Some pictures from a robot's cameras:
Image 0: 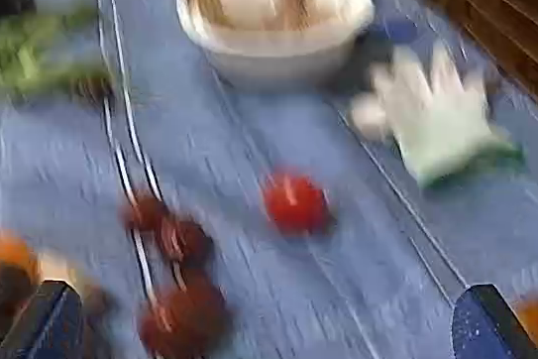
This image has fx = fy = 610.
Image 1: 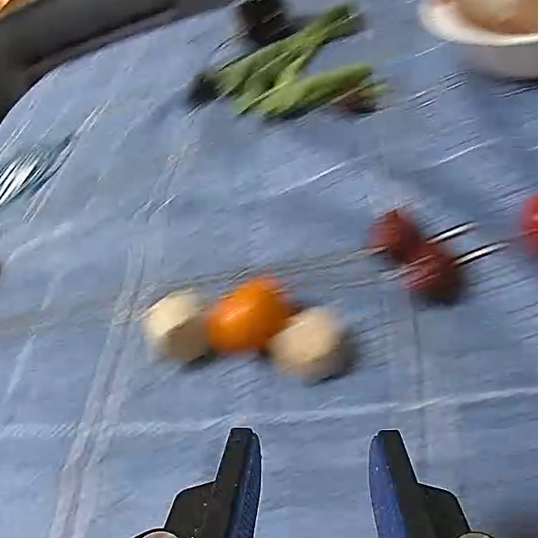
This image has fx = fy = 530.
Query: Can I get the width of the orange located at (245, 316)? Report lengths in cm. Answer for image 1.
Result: 3.0
